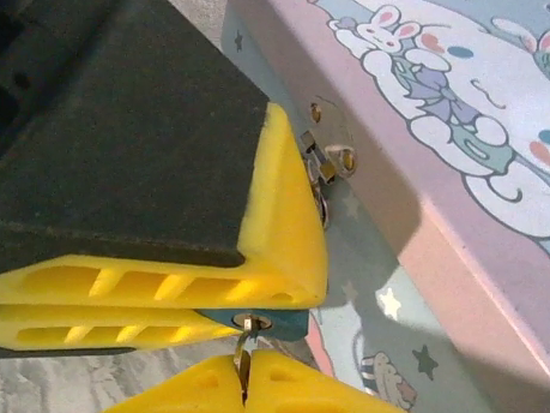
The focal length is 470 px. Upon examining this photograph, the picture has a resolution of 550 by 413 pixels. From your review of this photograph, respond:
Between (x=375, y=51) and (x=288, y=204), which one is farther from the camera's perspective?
(x=375, y=51)

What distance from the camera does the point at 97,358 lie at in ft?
0.52

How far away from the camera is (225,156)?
7.5 cm

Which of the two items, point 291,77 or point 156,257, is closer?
point 156,257

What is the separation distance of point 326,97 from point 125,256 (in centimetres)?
7.6

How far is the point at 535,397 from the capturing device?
0.279 feet

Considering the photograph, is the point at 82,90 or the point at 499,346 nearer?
the point at 82,90

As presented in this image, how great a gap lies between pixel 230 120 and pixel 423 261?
0.157 feet

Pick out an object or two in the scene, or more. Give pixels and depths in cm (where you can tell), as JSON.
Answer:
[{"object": "cartoon tin", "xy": [454, 94]}, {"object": "key", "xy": [240, 360], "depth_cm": 8.7}]

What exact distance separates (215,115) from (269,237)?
0.02 metres

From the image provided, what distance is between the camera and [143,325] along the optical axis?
9.3cm

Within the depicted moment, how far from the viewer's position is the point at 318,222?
9.5 cm

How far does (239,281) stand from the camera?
0.08 meters

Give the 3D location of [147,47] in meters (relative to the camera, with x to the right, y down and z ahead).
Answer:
(-0.021, -0.026, 0.075)

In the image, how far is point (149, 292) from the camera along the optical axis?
7.7cm

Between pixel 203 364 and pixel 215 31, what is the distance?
0.770 feet

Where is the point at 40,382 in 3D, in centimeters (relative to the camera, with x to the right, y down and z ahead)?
(-7.9, 5.9, 15.1)

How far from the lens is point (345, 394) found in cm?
7.5
